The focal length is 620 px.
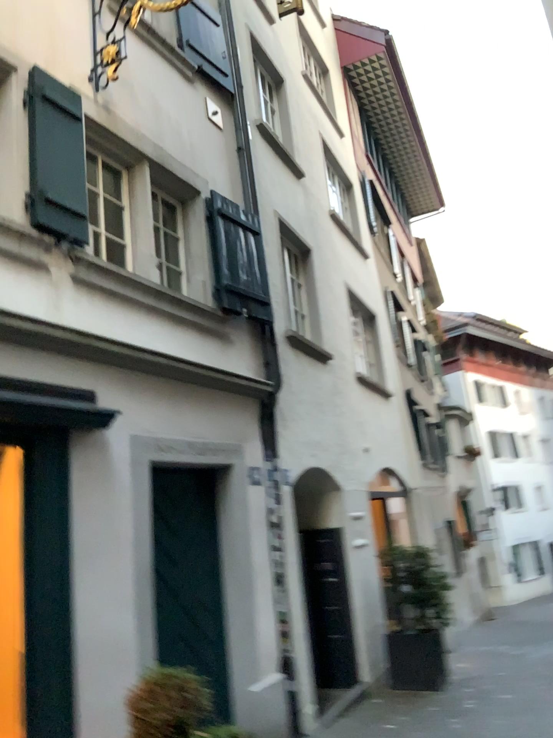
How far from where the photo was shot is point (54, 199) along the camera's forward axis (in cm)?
391

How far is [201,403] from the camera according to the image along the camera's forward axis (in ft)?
16.3

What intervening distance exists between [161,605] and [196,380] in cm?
171

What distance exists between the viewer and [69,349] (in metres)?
3.83

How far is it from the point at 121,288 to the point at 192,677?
2549 mm

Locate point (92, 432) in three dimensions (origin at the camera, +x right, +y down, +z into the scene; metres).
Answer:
(-1.14, 0.44, 3.85)

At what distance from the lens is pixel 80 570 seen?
358cm

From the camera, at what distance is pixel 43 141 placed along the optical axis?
3969 millimetres

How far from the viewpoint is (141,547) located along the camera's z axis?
406 centimetres

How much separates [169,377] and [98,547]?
141cm

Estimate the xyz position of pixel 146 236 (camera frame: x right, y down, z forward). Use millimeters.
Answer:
(-1036, -1006, 4996)

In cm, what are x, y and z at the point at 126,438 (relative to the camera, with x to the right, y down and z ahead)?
(-99, 51, 412)

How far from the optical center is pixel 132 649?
12.4ft

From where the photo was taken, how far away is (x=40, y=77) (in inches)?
161

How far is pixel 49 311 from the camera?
3.74 meters
